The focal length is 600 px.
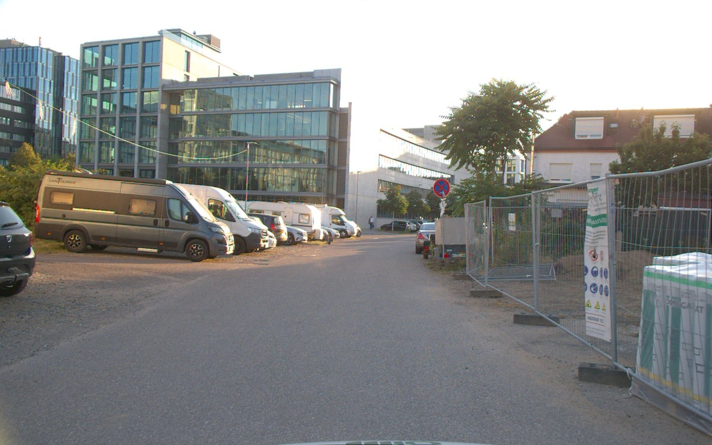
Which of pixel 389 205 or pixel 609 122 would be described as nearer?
pixel 609 122

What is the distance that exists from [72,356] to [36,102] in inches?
500

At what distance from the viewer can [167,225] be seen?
19675mm

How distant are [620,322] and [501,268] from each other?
40.1 feet

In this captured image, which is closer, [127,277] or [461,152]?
[127,277]

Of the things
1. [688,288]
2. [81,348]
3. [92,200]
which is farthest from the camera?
[92,200]

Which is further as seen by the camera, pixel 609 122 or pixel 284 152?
pixel 284 152

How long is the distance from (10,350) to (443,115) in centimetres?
1686

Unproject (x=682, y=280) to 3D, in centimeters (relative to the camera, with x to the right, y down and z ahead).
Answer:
(262, 48, 489)

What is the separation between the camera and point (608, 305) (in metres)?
6.31

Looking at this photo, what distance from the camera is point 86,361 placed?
6373mm

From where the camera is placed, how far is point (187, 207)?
19977 millimetres

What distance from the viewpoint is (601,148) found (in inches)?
1466

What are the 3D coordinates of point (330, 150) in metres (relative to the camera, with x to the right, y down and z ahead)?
(-3.99, -8.43, 77.70)

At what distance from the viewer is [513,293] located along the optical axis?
1296 cm

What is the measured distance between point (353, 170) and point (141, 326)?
223 ft

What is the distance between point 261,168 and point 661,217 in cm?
6404

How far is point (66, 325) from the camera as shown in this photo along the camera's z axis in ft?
26.5

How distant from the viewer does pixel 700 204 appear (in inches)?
795

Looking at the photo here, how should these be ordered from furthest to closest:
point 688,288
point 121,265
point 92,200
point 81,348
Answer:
point 92,200, point 121,265, point 81,348, point 688,288

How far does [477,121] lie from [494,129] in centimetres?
61

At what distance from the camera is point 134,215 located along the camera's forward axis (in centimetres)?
1986

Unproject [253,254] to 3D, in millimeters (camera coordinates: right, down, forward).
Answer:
(-4445, 1382, 24475)
